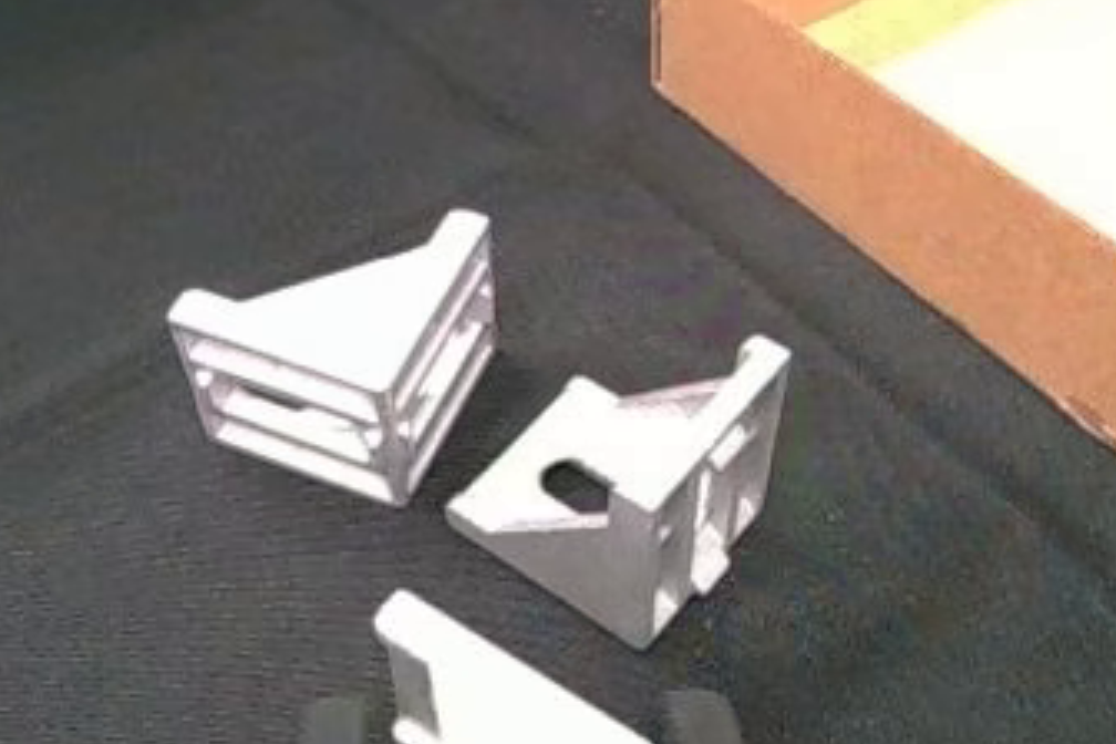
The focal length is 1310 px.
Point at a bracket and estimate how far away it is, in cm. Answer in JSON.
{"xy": [682, 453], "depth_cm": 17.6}
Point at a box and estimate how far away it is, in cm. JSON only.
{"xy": [1111, 44], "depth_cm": 29.3}
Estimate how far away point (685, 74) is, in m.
0.282
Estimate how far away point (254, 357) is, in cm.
20.7
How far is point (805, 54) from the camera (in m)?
0.243
